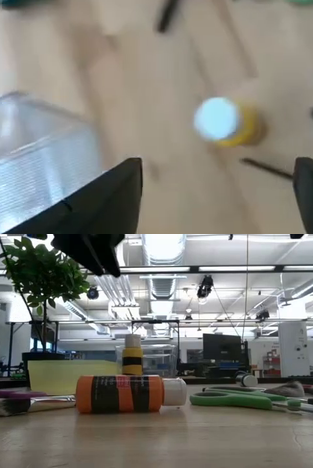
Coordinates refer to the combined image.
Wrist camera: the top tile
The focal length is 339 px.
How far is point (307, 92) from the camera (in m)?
0.283
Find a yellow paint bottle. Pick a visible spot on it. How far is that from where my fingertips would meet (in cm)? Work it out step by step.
Where the fingertips would meet: at (220, 170), depth: about 11.0 cm
Yellow paint bottle: at (217, 121), depth: about 20.6 cm
Forward = object depth - fingertip depth = 20.6 - 11.0 = 9.6 cm
Right of the fingertips: about 0.7 cm
Down from the fingertips: about -1.2 cm
Straight-line distance = sqrt(forward^2 + right^2 + down^2) = sqrt(9.6^2 + 0.7^2 + (-1.2)^2) = 9.7 cm
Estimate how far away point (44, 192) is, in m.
0.369
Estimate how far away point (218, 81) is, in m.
0.312
